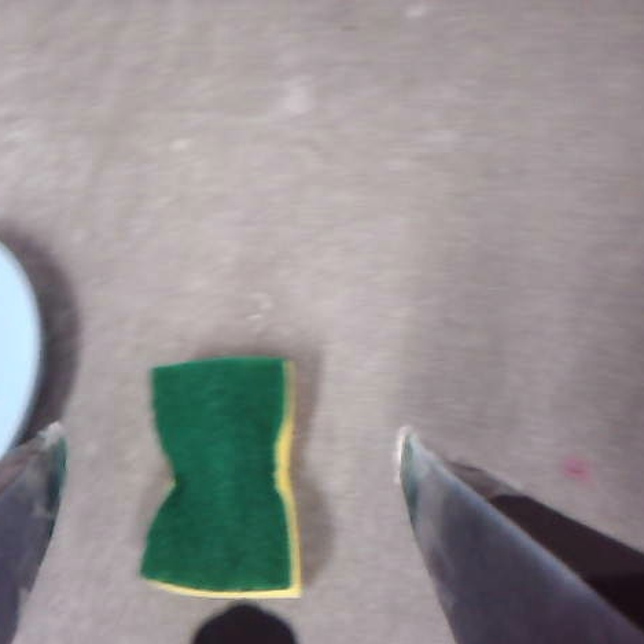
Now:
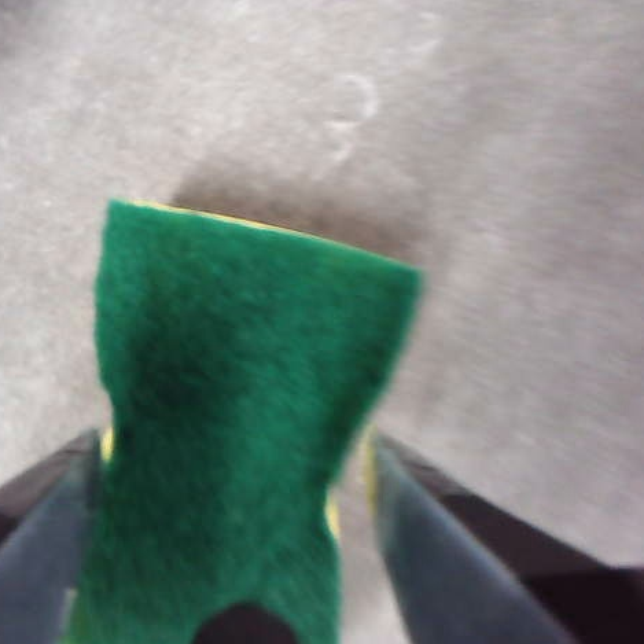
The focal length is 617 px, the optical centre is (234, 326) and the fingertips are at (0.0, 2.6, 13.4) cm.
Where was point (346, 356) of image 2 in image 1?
[260, 404]
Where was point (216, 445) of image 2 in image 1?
[214, 461]
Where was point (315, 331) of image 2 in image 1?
[243, 396]
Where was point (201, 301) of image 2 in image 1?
[192, 394]
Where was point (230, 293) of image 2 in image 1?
[202, 389]
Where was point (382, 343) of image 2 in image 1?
[276, 391]
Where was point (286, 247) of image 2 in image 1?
[222, 364]
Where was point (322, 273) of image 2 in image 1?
[240, 371]
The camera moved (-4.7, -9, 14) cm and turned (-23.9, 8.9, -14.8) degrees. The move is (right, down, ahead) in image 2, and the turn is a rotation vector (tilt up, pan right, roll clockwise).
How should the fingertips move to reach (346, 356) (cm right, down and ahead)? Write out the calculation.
In image 1: (260, 404)
Lens distortion: small
Without the rotation = (260, 404) rotated by (23.9, -8.9, 14.8) degrees = (176, 134)
Disparity in y = 134 - 356 = -222 px
Pixels from centre = 134 - 326 = -192 px
Depth = (focal length * move down - pixels from centre * move ahead) / disparity = (617 * (-9) - (-192) * 14) / (-222) = (-5553 - (-2688)) / (-222) = -2865 / (-222) = 12.9 cm
Right of the camera = (x - centre x) * depth / focal length = (346 - 234) * 12.9 / 617 = 2.3 cm
Down from the camera = (y - centre y) * depth / focal length = (356 - 326) * 12.9 / 617 = 0.6 cm
Offset = (right, down, depth) - fingertips = (2.3, 0.6, 12.9) - (0.0, 2.6, 13.4) = (2.3, -2.0, -0.5) cm
Is that point where the fingertips would close? no
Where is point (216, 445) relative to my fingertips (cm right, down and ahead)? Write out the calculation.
In image 1: (214, 461)
Lens distortion: small
Without the rotation = (214, 461) rotated by (23.9, -8.9, 14.8) degrees = (116, 180)
Disparity in y = 180 - 445 = -265 px
Pixels from centre = 180 - 326 = -146 px
Depth = (focal length * move down - pixels from centre * move ahead) / disparity = (617 * (-9) - (-146) * 14) / (-265) = (-5553 - (-2044)) / (-265) = -3509 / (-265) = 13.2 cm
Right of the camera = (x - centre x) * depth / focal length = (216 - 234) * 13.2 / 617 = -0.4 cm
Down from the camera = (y - centre y) * depth / focal length = (445 - 326) * 13.2 / 617 = 2.5 cm
Offset = (right, down, depth) - fingertips = (-0.4, 2.5, 13.2) - (0.0, 2.6, 13.4) = (-0.4, -0.1, -0.2) cm
Is that point where the fingertips would close? yes
